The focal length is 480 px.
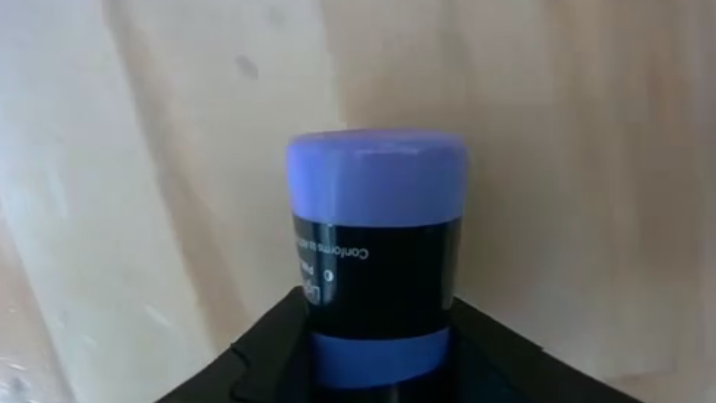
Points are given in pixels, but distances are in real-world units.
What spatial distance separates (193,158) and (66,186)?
3.3cm

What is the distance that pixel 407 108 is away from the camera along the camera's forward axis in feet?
0.343

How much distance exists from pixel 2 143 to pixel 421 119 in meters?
0.099

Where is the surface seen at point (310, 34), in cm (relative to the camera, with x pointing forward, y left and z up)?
(10.3, 1.0, 3.5)

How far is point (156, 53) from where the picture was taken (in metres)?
0.104

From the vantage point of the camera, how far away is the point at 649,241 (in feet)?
0.354

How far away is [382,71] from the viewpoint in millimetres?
104

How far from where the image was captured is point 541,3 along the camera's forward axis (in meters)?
0.100

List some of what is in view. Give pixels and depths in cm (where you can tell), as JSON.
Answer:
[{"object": "purple paint bottle", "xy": [374, 237], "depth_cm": 7.8}, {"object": "dark label band", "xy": [371, 303]}]

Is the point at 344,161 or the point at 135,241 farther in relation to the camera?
the point at 135,241

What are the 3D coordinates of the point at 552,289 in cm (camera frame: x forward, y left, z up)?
(11.1, -4.4, -2.0)

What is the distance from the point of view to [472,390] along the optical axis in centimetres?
7.8

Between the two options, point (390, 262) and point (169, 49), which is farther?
point (169, 49)

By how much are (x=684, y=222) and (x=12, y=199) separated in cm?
15.6

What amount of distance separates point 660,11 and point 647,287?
0.058 meters

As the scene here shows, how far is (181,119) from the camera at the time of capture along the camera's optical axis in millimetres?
107

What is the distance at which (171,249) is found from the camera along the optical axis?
0.112m
